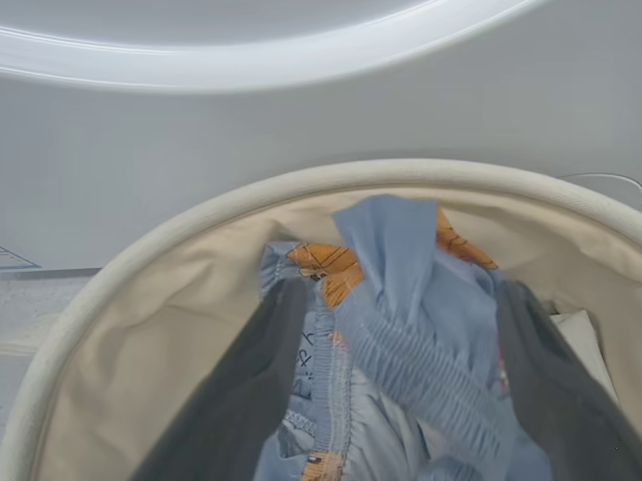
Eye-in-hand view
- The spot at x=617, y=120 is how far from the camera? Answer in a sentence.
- In camera coordinates, the spot at x=617, y=120 has a depth of 8.9 inches.
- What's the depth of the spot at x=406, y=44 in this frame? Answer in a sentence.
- From the viewpoint of this photo, the spot at x=406, y=44 is 8.2 inches away.
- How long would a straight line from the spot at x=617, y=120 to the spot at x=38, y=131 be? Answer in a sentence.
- In the real scene, the spot at x=617, y=120 and the spot at x=38, y=131 are separated by 11.8 inches, point to point.
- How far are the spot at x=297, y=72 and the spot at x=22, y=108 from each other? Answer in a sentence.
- From the spot at x=297, y=72 to the spot at x=22, y=108 it is 5.3 inches.
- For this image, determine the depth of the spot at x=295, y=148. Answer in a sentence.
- The camera is separated from the spot at x=295, y=148 by 10.7 inches.
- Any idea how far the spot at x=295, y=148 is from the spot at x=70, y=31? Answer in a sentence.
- From the spot at x=295, y=148 to the spot at x=70, y=31 it is 4.4 inches.
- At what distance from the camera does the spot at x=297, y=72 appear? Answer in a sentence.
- Seen from the camera, the spot at x=297, y=72 lies at a depth of 9.2 inches.
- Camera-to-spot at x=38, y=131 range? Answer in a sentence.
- Measured from the camera, the spot at x=38, y=131 is 11.0 inches away.
